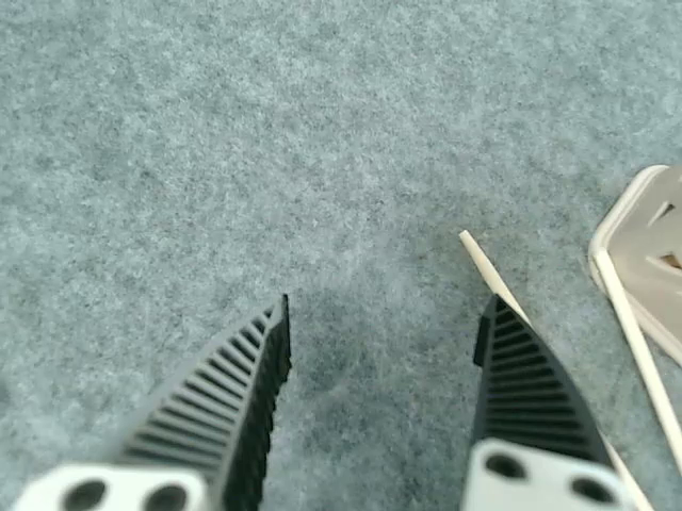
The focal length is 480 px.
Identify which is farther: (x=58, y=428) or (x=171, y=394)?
(x=58, y=428)

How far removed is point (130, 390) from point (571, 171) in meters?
0.194

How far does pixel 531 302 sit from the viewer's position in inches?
7.56

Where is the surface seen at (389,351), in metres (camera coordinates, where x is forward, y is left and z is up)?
(0.175, -0.018, -0.034)

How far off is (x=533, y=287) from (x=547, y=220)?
0.030 meters

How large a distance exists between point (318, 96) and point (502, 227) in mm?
91

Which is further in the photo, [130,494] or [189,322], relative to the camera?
[189,322]

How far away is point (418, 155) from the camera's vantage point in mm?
195

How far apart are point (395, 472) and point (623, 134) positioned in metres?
0.180

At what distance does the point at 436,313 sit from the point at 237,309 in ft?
0.242

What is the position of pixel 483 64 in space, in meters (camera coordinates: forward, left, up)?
(0.212, -0.063, 0.085)

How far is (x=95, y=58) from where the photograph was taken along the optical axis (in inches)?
6.83

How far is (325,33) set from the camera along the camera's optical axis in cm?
19.7

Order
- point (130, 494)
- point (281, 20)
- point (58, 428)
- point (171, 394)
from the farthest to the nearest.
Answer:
point (281, 20)
point (58, 428)
point (171, 394)
point (130, 494)

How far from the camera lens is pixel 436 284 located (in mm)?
184

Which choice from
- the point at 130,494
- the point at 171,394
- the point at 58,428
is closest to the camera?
the point at 130,494

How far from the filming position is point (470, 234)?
19.2 centimetres

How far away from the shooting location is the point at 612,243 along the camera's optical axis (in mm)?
197

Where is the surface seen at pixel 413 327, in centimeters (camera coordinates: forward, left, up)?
(17.9, -2.8, -2.6)

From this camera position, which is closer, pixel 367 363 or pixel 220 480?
pixel 220 480

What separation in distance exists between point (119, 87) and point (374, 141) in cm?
9.6

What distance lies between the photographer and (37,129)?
0.164 meters

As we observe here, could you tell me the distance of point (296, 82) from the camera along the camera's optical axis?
0.190 metres
